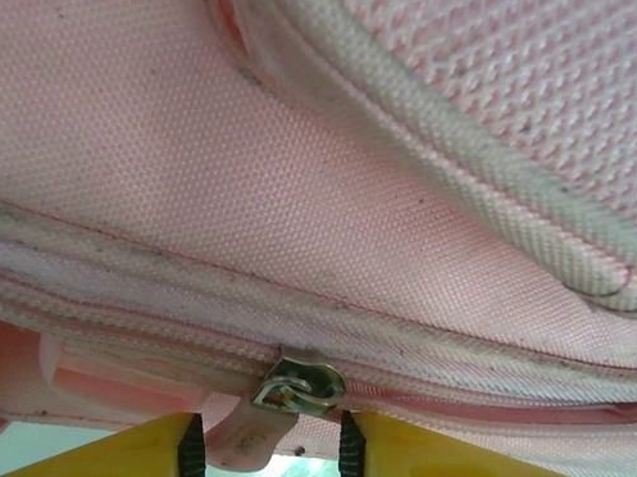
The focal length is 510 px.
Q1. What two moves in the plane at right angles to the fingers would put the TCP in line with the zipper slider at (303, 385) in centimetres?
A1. 0.4 centimeters right and 2.0 centimeters up

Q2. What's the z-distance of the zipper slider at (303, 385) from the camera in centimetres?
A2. about 7.7 centimeters

